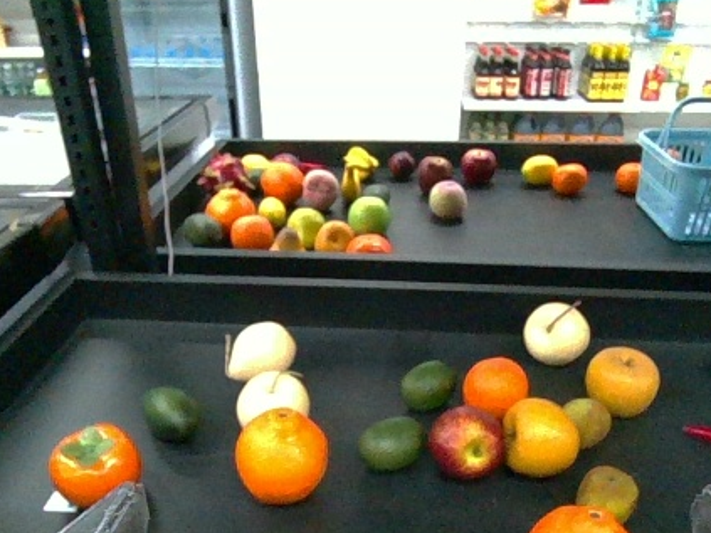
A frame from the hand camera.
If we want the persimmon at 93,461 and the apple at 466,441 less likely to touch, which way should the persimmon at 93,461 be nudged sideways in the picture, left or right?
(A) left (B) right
(A)
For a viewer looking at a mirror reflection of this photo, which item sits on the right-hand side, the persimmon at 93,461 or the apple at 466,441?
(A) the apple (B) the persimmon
(B)
